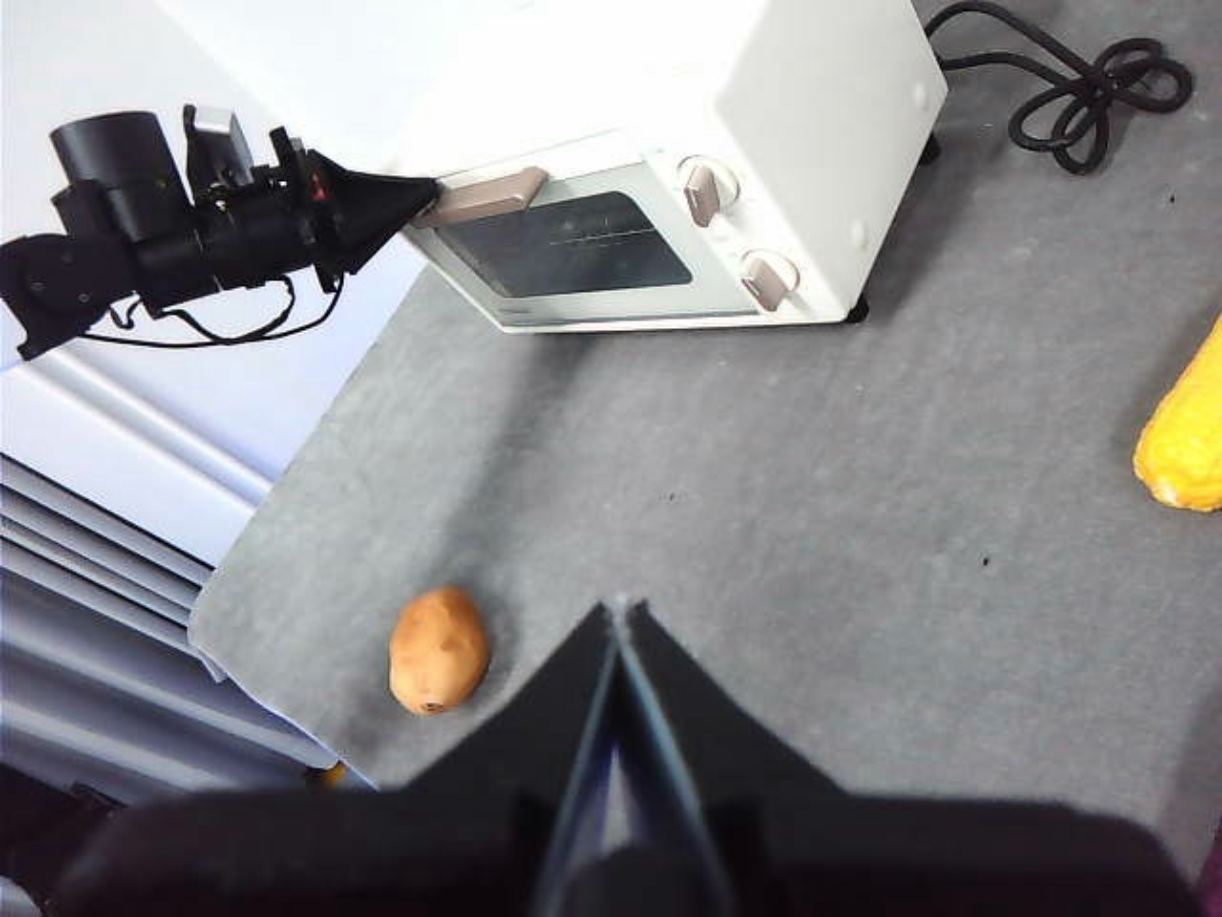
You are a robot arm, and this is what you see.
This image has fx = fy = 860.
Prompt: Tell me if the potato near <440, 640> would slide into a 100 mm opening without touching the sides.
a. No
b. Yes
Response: b

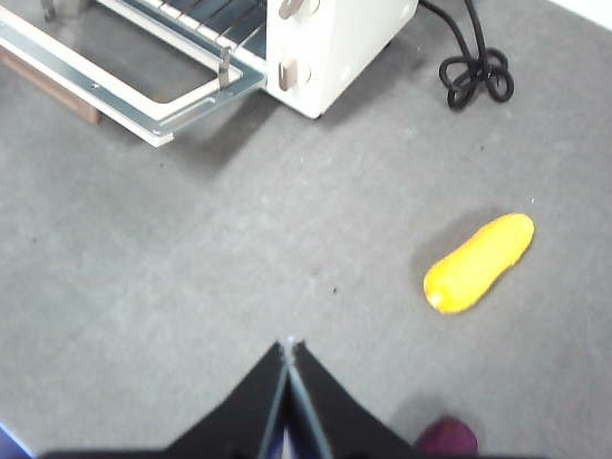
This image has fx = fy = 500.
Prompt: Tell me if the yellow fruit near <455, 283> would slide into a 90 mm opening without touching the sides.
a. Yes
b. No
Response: a

